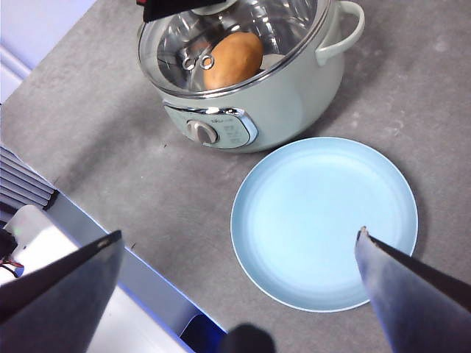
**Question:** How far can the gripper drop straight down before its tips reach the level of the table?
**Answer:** The tips are 0.253 metres up.

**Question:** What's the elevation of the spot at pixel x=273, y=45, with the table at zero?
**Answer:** Its height is 0.034 metres.

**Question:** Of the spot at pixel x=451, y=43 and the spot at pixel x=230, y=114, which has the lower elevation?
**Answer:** It's the spot at pixel x=451, y=43.

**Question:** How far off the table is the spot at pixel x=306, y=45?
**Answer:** It's 0.133 metres up.

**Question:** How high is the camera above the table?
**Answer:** It's 0.376 metres up.

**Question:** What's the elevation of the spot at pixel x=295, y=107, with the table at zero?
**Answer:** Its height is 0.073 metres.

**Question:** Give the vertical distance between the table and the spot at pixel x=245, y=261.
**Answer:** It's 0.016 metres up.

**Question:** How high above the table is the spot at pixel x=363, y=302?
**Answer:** Its height is 0.022 metres.

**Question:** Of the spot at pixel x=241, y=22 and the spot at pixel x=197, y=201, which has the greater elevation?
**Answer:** The spot at pixel x=241, y=22 is higher.

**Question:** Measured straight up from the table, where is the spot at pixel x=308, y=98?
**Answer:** It's 0.071 metres up.

